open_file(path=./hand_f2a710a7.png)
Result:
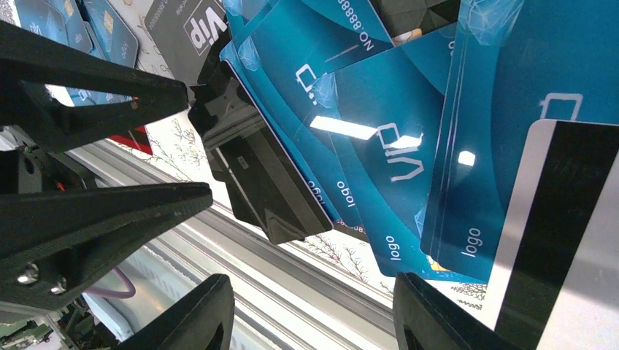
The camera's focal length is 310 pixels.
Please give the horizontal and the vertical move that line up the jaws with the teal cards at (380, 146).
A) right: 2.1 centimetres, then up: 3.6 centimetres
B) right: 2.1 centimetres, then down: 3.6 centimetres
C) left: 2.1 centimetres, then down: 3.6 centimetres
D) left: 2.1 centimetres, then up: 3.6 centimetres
A
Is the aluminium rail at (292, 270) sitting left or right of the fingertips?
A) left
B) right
A
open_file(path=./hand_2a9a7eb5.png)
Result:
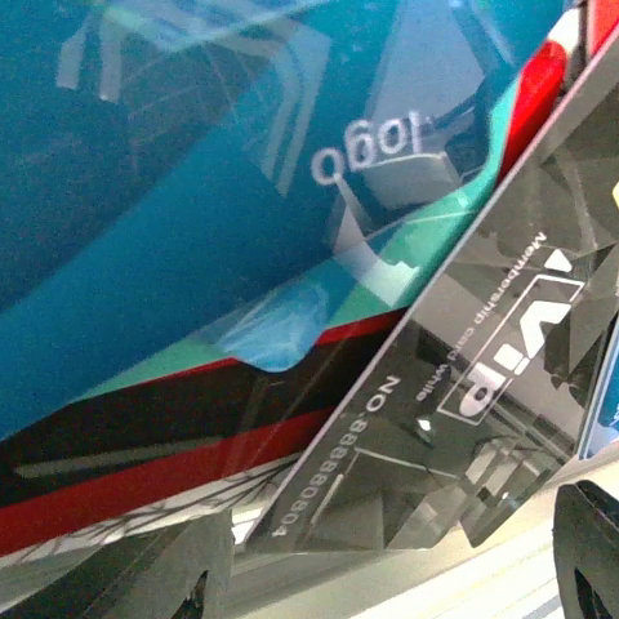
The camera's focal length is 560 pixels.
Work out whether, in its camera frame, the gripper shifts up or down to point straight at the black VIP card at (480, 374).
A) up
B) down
A
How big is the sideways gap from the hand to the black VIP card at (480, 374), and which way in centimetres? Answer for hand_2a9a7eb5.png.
right: 1.3 centimetres
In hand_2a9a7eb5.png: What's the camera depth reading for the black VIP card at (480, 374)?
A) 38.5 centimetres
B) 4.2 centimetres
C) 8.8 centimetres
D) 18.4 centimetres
C
